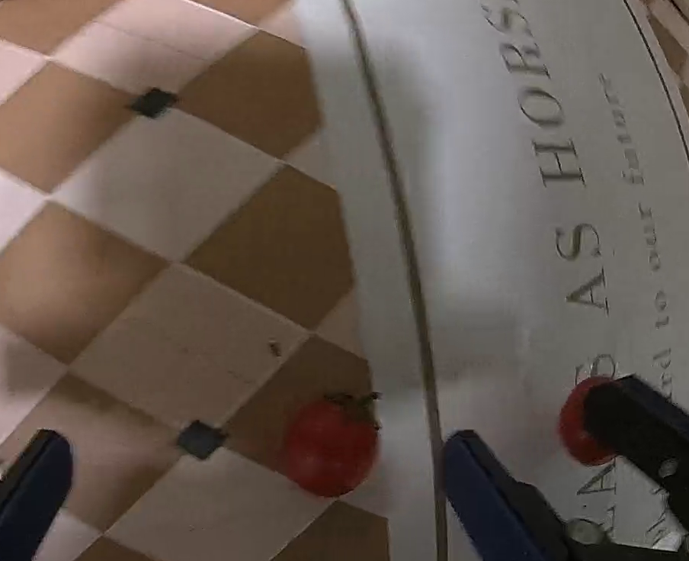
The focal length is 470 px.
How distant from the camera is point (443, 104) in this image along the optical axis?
0.180 meters

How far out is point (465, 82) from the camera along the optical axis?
0.185 meters

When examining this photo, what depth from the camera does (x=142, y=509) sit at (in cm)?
13.1

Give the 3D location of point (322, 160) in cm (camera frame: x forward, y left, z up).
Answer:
(16.2, 0.7, 4.3)

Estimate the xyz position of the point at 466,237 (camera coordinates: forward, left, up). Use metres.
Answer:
(0.175, -0.048, 0.016)

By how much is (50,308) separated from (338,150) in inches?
4.51

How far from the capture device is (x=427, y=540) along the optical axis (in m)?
0.159

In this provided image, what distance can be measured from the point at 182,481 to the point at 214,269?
0.235 ft

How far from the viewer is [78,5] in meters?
0.142

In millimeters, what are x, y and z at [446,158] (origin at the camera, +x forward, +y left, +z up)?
(177, -41, 48)

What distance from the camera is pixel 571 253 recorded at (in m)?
0.191

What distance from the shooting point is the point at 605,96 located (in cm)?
21.5

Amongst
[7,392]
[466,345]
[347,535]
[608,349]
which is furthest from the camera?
[608,349]

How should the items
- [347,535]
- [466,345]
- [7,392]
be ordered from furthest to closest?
[466,345]
[347,535]
[7,392]

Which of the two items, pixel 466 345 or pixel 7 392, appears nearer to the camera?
pixel 7 392

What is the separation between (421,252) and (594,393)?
0.260 ft

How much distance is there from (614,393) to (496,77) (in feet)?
0.463

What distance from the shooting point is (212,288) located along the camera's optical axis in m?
0.146

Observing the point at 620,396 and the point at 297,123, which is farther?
the point at 297,123

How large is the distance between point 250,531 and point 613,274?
0.193m

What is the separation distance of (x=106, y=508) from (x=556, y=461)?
0.596ft

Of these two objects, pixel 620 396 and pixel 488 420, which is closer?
pixel 620 396

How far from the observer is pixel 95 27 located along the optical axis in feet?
0.472
